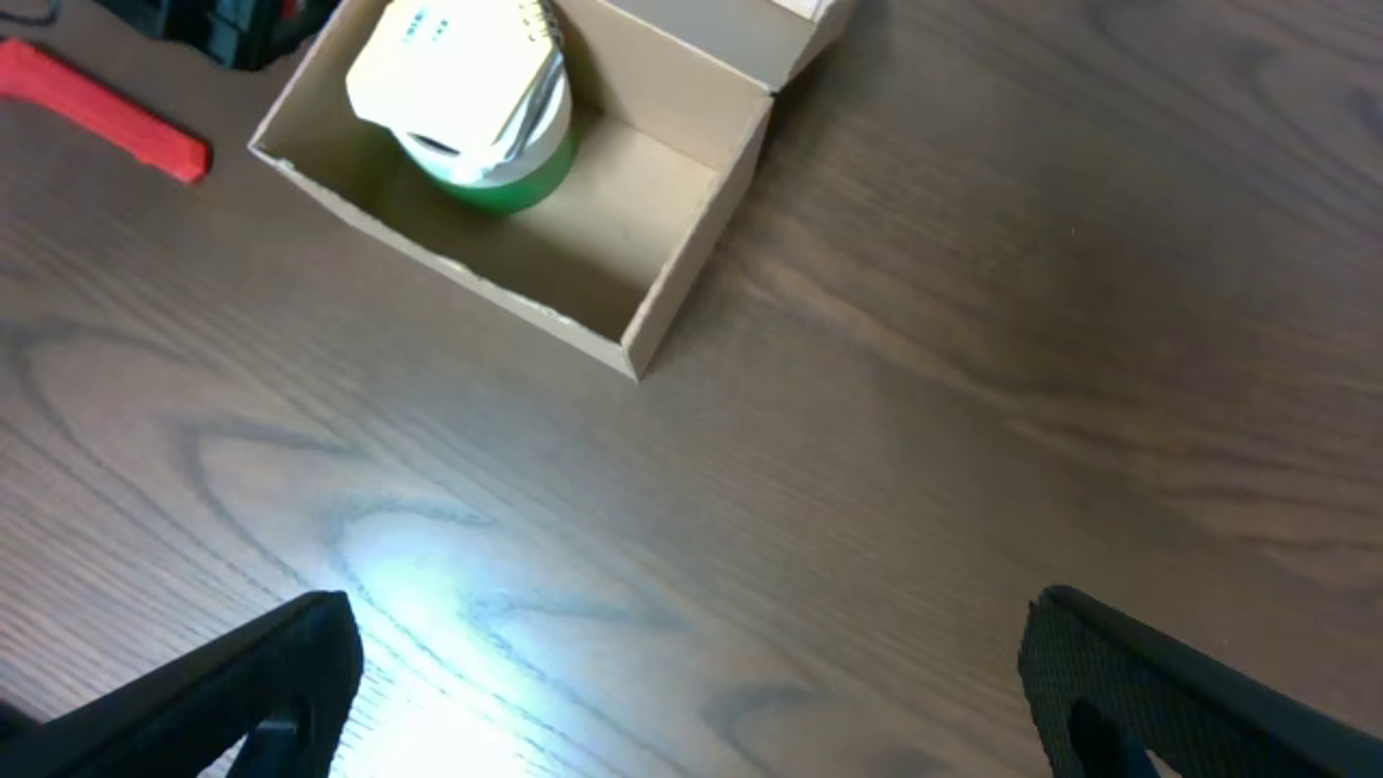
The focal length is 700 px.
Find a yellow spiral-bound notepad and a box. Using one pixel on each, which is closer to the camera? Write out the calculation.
Yellow spiral-bound notepad: pixel (454, 63), depth ≈ 30.9 cm
Box: pixel (588, 262), depth ≈ 40.0 cm
Comparison: 30.9 < 40.0
Closer: yellow spiral-bound notepad
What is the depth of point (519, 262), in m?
0.400
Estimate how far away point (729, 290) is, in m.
0.400
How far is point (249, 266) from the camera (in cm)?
39.7
